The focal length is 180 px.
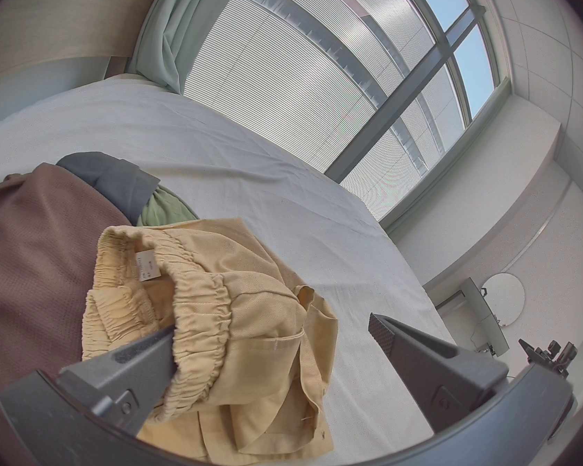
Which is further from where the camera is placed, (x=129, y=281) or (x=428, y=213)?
(x=428, y=213)

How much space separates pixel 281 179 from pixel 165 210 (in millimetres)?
484

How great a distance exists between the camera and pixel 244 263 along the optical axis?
153 millimetres

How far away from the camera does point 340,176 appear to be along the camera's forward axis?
4.677 ft

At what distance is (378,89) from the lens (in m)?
1.043

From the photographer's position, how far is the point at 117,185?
0.150 m

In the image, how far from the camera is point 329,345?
0.190 meters

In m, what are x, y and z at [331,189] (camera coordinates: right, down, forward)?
(0.253, -0.270, 1.093)

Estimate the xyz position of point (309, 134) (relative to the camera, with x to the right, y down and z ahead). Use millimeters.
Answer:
(132, -704, 1178)

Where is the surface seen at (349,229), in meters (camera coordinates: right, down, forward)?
(0.248, -0.013, 0.748)

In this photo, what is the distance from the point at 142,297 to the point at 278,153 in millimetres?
945

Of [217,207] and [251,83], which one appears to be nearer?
[217,207]

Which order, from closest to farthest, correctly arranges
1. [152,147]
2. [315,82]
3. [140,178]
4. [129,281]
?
1. [129,281]
2. [140,178]
3. [152,147]
4. [315,82]

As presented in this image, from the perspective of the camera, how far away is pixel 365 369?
10.86 inches

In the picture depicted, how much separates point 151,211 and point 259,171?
0.426m

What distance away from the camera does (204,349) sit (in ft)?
0.232

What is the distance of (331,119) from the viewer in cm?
113.9

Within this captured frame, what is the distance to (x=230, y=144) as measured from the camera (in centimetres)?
58.0

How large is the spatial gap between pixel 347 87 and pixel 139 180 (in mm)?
1349

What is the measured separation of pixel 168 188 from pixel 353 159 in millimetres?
1392

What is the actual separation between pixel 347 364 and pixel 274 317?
0.263 metres

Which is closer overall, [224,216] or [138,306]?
[138,306]

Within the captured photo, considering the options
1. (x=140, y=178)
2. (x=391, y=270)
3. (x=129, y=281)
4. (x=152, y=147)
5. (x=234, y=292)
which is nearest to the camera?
(x=234, y=292)
